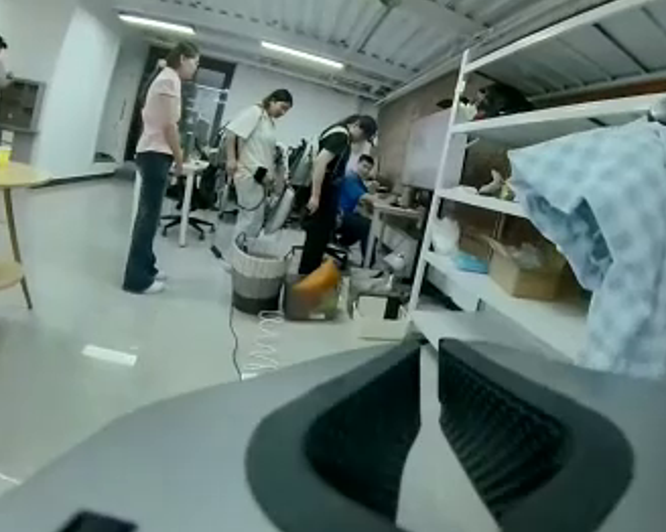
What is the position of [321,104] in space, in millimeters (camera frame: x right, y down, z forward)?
(-327, -2934, 5227)

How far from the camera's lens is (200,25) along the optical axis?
12.176ft

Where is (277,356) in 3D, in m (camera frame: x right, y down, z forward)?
(-0.303, 0.481, 1.710)

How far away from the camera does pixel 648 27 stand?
51.7 cm

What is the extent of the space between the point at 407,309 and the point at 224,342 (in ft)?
3.852

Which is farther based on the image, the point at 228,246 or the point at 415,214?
the point at 228,246

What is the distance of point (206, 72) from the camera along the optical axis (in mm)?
4964

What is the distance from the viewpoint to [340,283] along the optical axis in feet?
7.132

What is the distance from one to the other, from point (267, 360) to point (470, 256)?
4.020ft

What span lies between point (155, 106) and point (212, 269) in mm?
1360

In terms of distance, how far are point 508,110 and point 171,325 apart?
2257 mm

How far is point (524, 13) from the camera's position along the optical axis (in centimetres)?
168.3

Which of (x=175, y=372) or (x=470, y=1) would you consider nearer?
(x=175, y=372)

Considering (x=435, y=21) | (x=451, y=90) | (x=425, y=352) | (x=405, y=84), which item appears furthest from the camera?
(x=405, y=84)

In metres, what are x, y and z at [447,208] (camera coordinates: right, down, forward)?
(1.112, -0.548, 2.816)

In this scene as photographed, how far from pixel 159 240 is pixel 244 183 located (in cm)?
128.4

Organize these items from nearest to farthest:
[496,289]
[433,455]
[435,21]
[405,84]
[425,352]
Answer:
[433,455], [496,289], [425,352], [435,21], [405,84]

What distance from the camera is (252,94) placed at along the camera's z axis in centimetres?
509.6

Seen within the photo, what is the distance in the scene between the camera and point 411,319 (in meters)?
2.031

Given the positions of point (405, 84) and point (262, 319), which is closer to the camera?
point (262, 319)

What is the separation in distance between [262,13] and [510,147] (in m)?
3.802

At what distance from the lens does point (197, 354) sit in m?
1.591

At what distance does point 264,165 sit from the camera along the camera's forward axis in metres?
2.344
